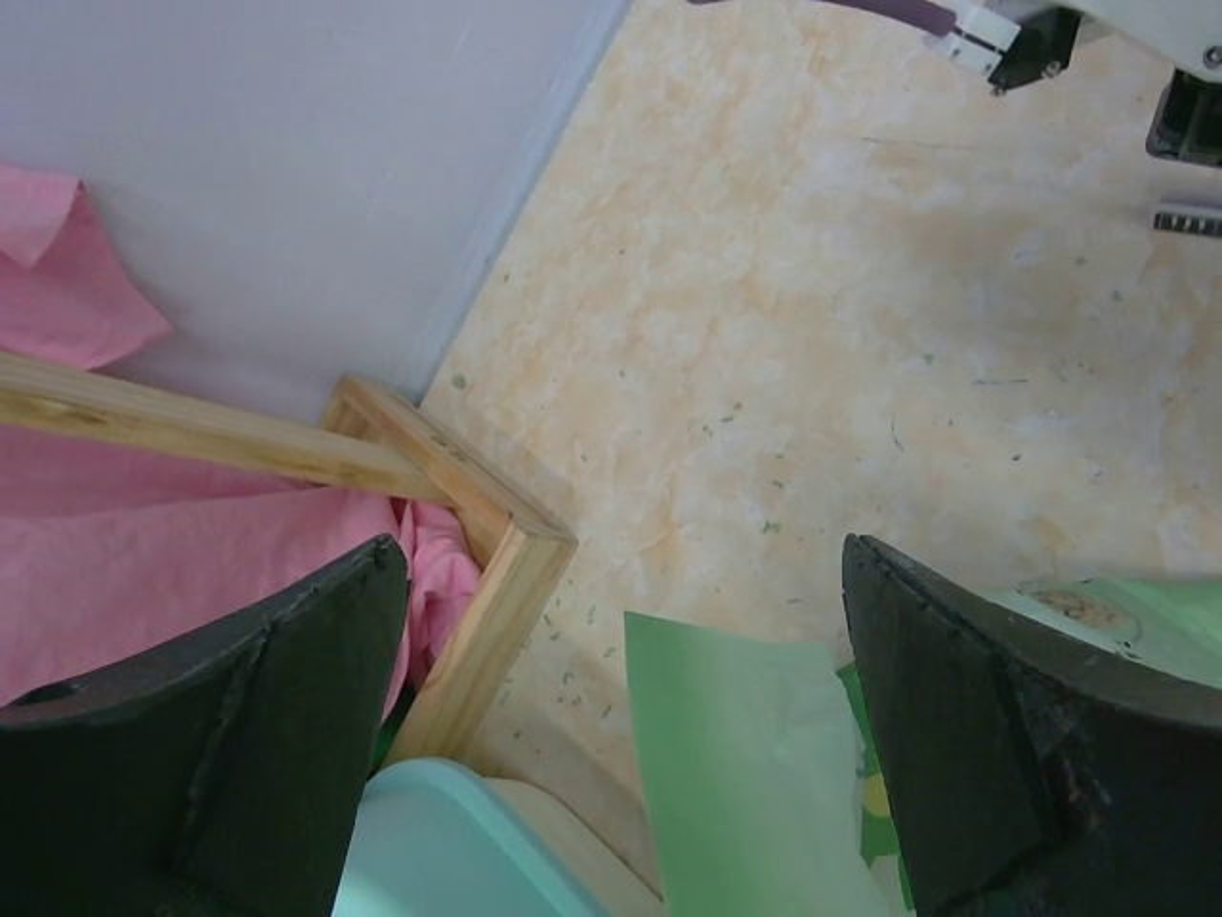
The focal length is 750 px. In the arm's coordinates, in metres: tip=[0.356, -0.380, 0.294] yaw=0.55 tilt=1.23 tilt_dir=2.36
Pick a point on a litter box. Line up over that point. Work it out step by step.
Litter box: at (430, 841)
Spot straight below the gripper: (943, 628)
Error right in the picture ~ -0.216 m
Error up in the picture ~ -0.098 m
Picture right, in the arm's axes = (cos(yaw), sin(yaw)) = (cos(0.55), sin(0.55)) = (0.853, 0.523)
Picture up, in the arm's axes = (-sin(yaw), cos(yaw)) = (-0.523, 0.853)
Move = error right * picture right + error up * picture up = -0.216 * (0.853, 0.523) + (-0.098) * (-0.523, 0.853) = (-0.133, -0.197) m
New position = tip + move = (0.356, -0.380) + (-0.133, -0.197) = (0.223, -0.577) m
Distance to move = sqrt((-0.133)**2 + (-0.197)**2) = 0.238 m
Lined up to begin with (within 0.02 m)? 0.238 >= 0.02, so no
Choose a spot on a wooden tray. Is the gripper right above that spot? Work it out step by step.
Wooden tray: at (480, 575)
Spot straight below the gripper: (943, 628)
Error right in the picture ~ -0.280 m
Error up in the picture ~ 0.043 m
Picture right, in the arm's axes = (cos(yaw), sin(yaw)) = (cos(0.55), sin(0.55)) = (0.853, 0.523)
Picture up, in the arm's axes = (-sin(yaw), cos(yaw)) = (-0.523, 0.853)
Move = error right * picture right + error up * picture up = -0.280 * (0.853, 0.523) + 0.043 * (-0.523, 0.853) = (-0.261, -0.110) m
New position = tip + move = (0.356, -0.380) + (-0.261, -0.110) = (0.095, -0.490) m
Distance to move = sqrt((-0.261)**2 + (-0.110)**2) = 0.283 m
Lined up (within 0.02 m)? 0.283 >= 0.02, so no
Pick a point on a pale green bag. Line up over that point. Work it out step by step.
Pale green bag: at (745, 767)
Spot straight below the gripper: (943, 628)
Error right in the picture ~ -0.029 m
Error up in the picture ~ -0.050 m
Picture right, in the arm's axes = (cos(yaw), sin(yaw)) = (cos(0.55), sin(0.55)) = (0.853, 0.523)
Picture up, in the arm's axes = (-sin(yaw), cos(yaw)) = (-0.523, 0.853)
Move = error right * picture right + error up * picture up = -0.029 * (0.853, 0.523) + (-0.050) * (-0.523, 0.853) = (0.001, -0.058) m
New position = tip + move = (0.356, -0.380) + (0.001, -0.058) = (0.357, -0.438) m
Distance to move = sqrt(0.001**2 + (-0.058)**2) = 0.058 m
Lined up to begin with (within 0.02 m)? 0.058 >= 0.02, so no
